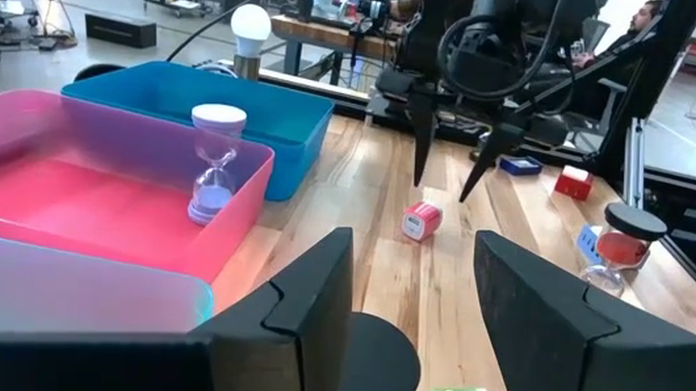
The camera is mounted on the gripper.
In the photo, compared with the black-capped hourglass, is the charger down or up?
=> up
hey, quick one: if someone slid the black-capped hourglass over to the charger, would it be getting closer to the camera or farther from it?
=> farther
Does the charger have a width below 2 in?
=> yes
